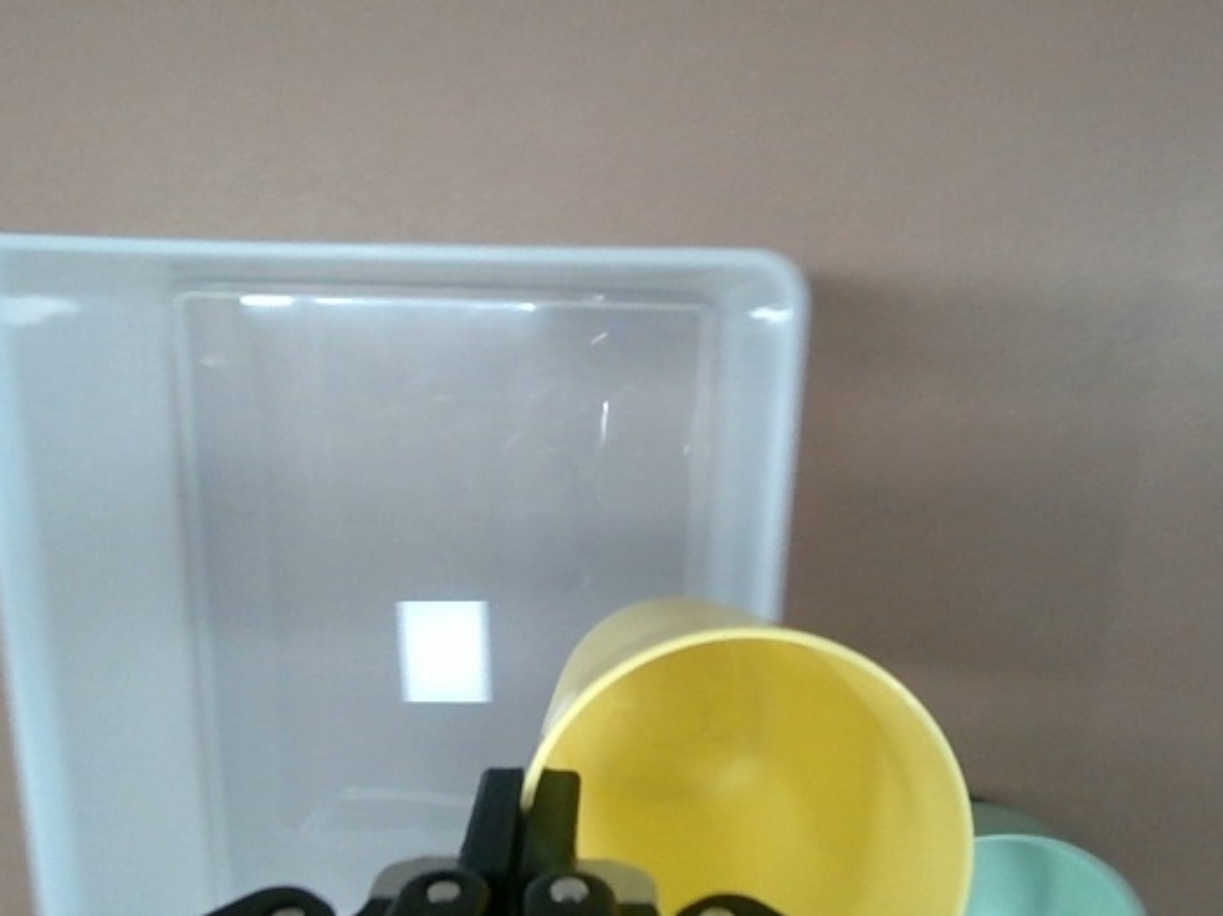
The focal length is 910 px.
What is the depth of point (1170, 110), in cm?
32.4
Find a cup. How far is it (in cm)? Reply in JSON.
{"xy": [765, 793], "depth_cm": 22.3}
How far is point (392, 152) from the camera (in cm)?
33.8
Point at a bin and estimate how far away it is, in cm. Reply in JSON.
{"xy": [92, 644], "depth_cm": 32.0}
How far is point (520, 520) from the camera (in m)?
0.368
